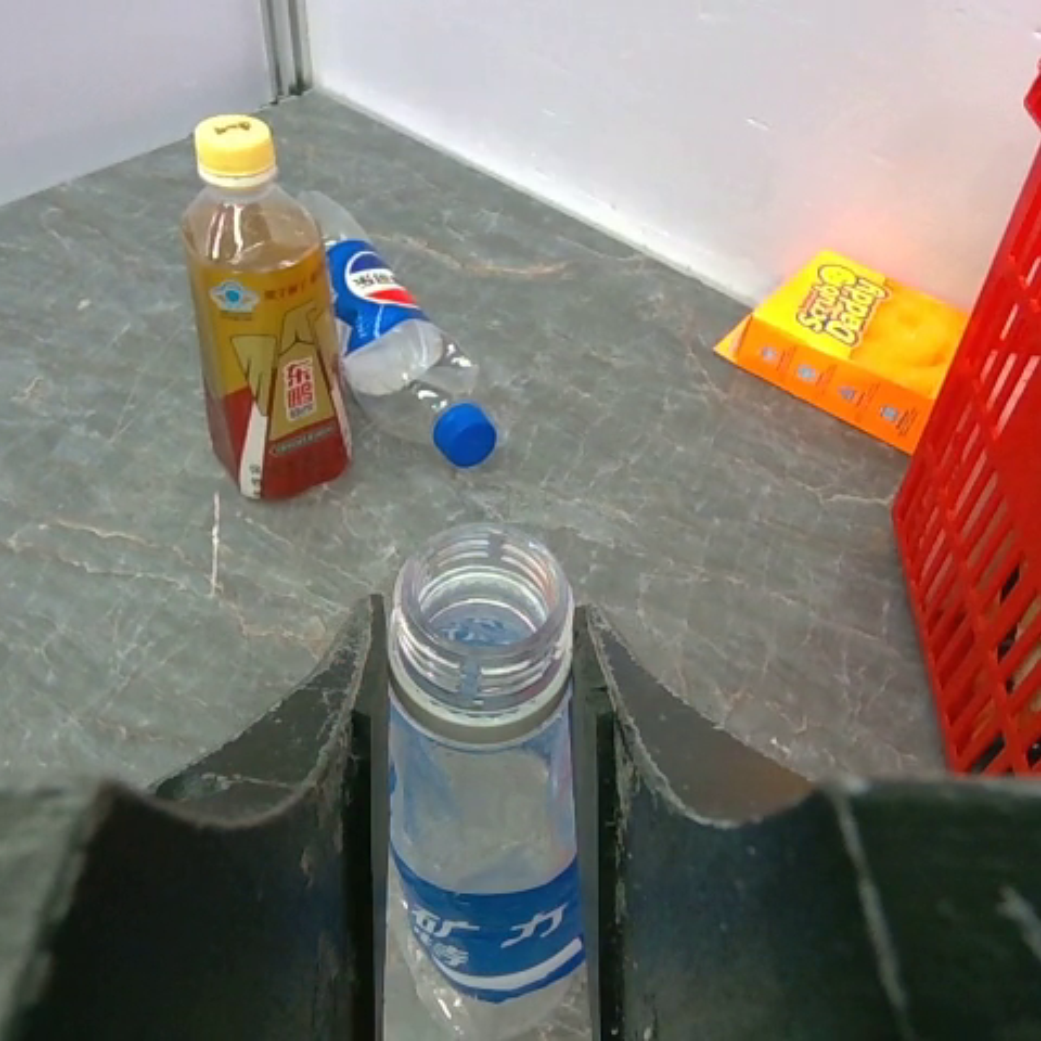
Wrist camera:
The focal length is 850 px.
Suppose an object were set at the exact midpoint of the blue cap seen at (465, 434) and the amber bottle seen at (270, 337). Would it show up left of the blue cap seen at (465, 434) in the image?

Yes

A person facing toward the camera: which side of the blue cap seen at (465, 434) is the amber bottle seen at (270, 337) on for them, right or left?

Right

